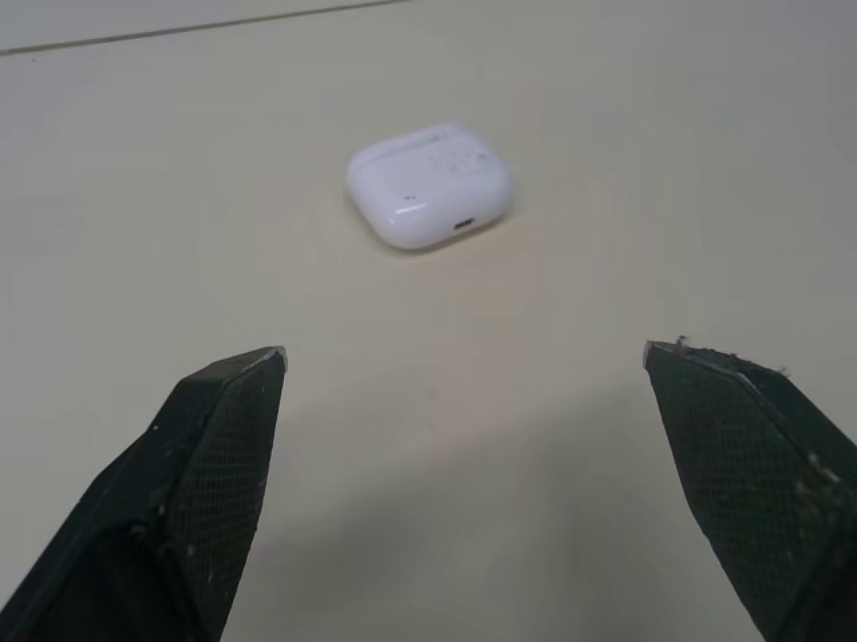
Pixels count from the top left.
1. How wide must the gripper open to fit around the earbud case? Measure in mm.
47 mm
